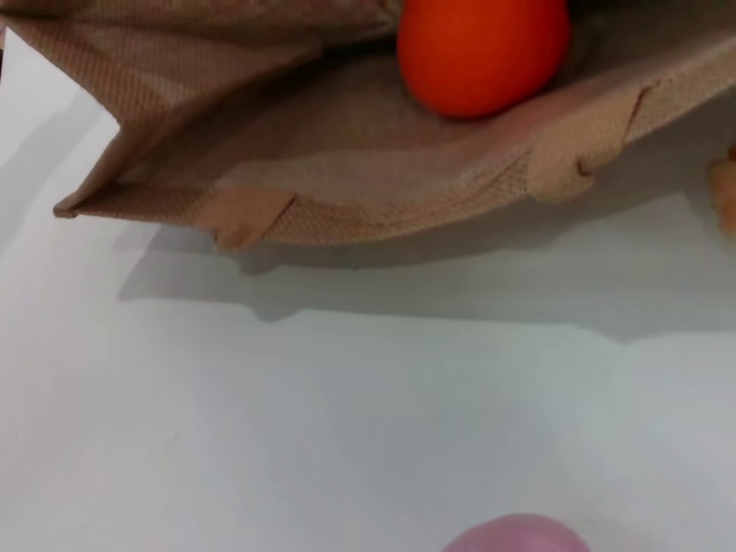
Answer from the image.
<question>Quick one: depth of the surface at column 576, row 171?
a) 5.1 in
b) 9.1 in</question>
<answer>b)</answer>
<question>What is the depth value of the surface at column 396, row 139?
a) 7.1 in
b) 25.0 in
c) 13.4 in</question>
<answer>c)</answer>
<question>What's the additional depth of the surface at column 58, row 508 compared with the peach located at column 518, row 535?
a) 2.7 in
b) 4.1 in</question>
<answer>a)</answer>
